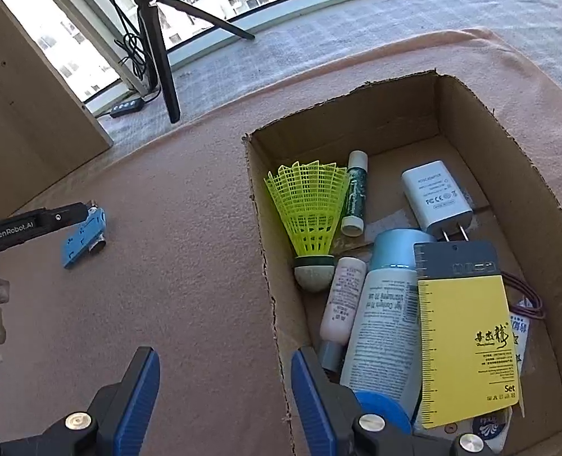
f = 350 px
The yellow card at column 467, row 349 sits 5.6 inches from the camera.
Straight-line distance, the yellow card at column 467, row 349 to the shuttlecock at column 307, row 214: 4.9 inches.
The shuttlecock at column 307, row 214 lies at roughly 8.7 inches from the camera.
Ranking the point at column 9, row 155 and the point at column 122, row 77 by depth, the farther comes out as the point at column 122, row 77.
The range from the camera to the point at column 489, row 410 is 4.8 inches.
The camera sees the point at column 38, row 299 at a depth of 13.4 inches.
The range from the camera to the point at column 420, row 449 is 2.7 inches.
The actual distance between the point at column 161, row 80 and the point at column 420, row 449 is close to 17.7 inches.
